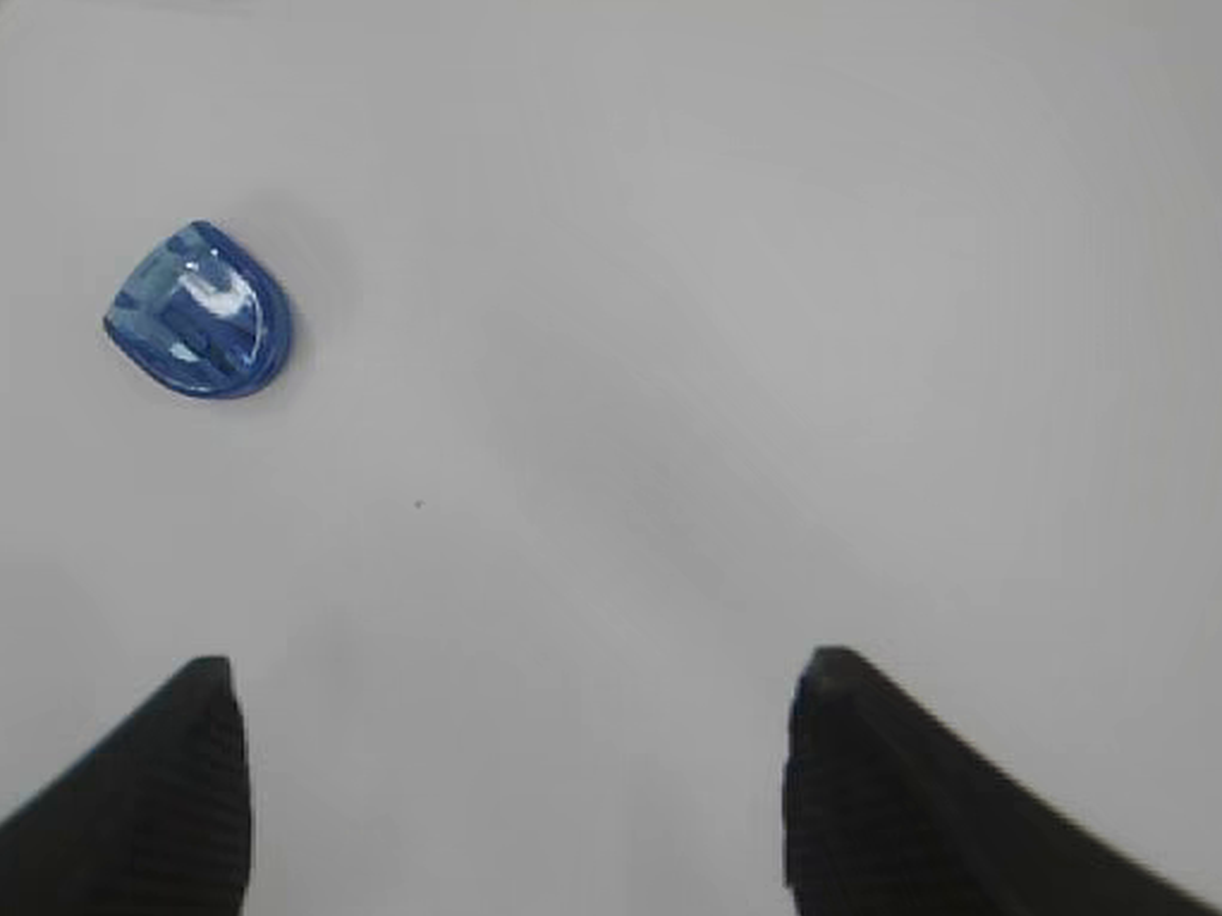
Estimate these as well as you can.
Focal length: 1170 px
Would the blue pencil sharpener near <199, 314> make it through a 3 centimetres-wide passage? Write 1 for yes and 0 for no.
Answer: 0
